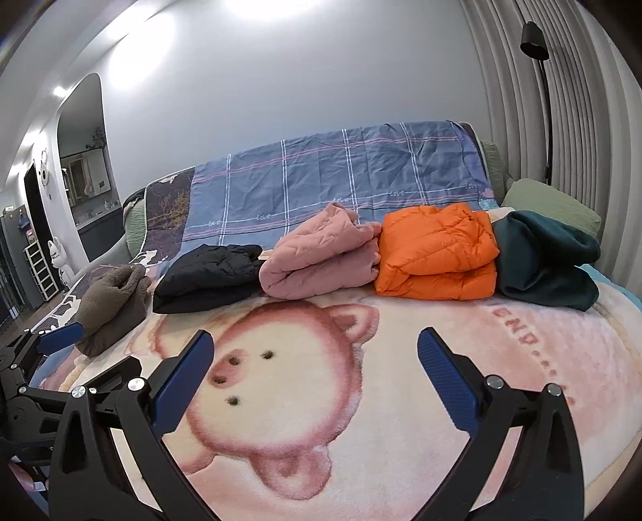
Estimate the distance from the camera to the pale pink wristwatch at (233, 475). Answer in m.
I can't tell, because I don't see any pale pink wristwatch.

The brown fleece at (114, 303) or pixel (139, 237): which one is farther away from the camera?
Pixel (139, 237) is deeper.

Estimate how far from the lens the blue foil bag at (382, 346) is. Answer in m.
I can't see the blue foil bag here.

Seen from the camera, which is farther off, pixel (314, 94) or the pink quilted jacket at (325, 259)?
Pixel (314, 94) is further.

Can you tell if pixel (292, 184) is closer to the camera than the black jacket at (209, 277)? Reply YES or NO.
NO

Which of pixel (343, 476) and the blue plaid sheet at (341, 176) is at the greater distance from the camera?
That would be the blue plaid sheet at (341, 176).

